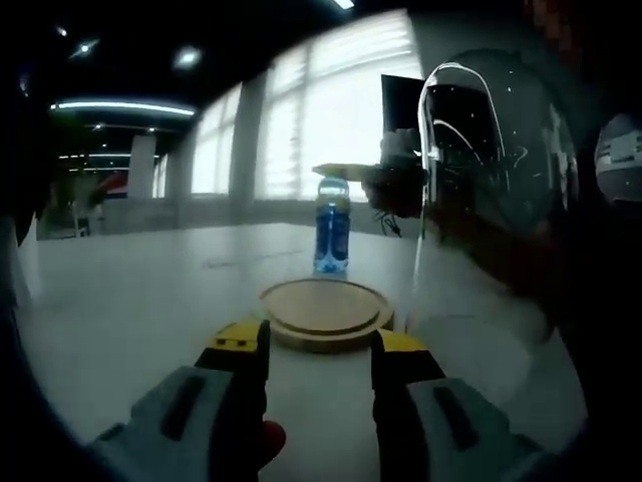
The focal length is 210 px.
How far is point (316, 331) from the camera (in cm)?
19.0
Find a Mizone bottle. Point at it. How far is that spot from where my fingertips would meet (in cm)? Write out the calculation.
Where the fingertips would meet: pixel (322, 315), depth ≈ 12.4 cm
Mizone bottle: pixel (330, 229), depth ≈ 40.1 cm
Forward = object depth - fingertip depth = 40.1 - 12.4 = 27.7 cm
Right of the fingertips ≈ 1.1 cm
Down from the fingertips ≈ -5.8 cm
Straight-line distance = √(forward² + right² + down²) = √(27.7² + 1.1² + (-5.8)²) = 28.3 cm
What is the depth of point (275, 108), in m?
2.09
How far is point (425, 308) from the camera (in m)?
0.26
